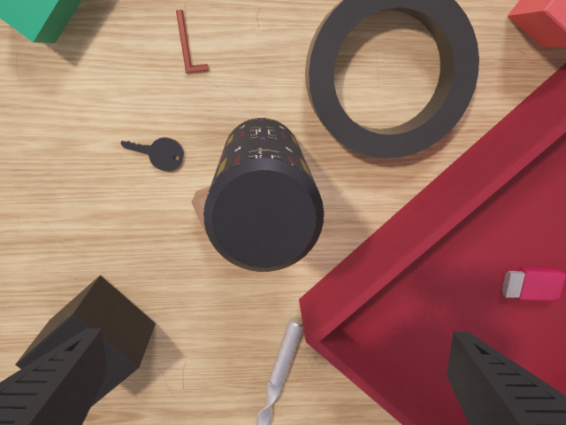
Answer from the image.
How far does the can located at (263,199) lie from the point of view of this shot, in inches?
approximately 7.8 in
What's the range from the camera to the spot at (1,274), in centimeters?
approximately 34.6 cm
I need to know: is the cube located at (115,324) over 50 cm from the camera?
no
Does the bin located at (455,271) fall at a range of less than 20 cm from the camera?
no
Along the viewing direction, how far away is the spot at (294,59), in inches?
approximately 12.1 in
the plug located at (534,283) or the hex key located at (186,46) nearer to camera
the hex key
